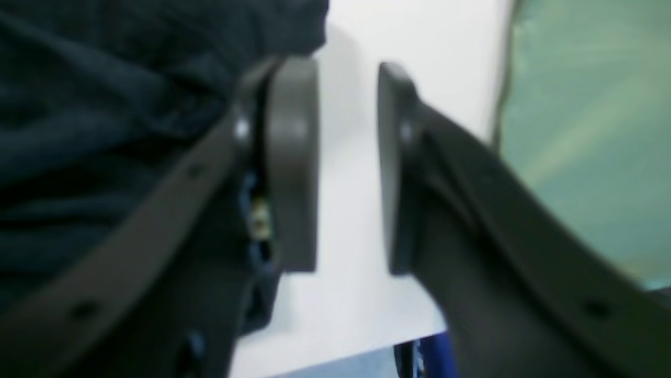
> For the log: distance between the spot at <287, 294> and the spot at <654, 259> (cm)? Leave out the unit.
29.1
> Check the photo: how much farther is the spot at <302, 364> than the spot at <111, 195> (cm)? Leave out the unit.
7.0
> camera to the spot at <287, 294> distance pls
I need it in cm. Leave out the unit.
22.2
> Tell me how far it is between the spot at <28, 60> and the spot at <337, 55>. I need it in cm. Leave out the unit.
11.0
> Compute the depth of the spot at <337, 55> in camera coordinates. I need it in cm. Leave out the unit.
20.4
